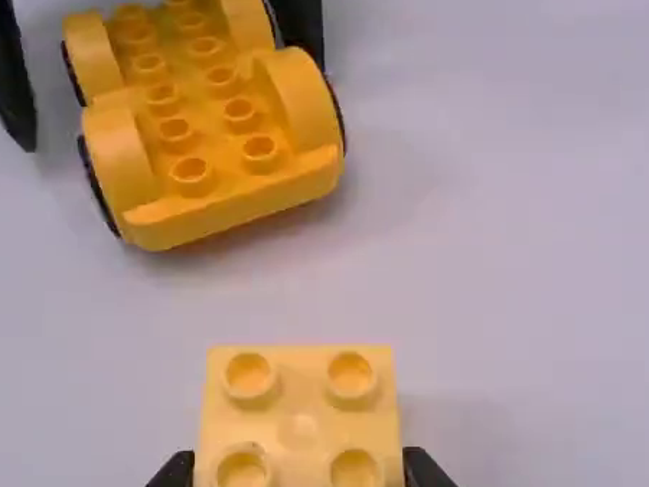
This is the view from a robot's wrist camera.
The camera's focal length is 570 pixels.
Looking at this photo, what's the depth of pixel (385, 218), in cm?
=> 15 centimeters
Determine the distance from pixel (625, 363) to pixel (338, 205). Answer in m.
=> 0.08 meters
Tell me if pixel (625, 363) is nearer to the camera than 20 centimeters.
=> yep
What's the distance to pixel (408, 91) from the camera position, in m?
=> 0.18 meters
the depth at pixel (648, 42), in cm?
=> 19 centimeters
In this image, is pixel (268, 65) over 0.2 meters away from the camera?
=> nope
